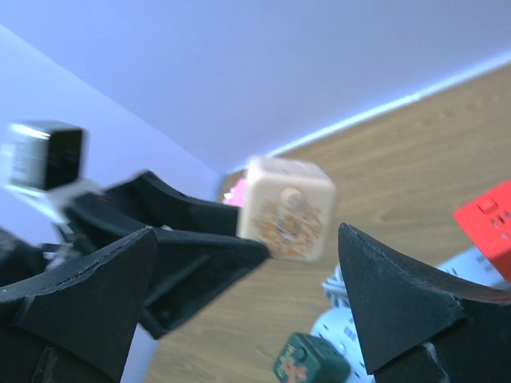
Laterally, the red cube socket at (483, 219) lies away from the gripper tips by 21 cm right.
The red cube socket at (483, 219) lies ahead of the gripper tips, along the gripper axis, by 8 cm.
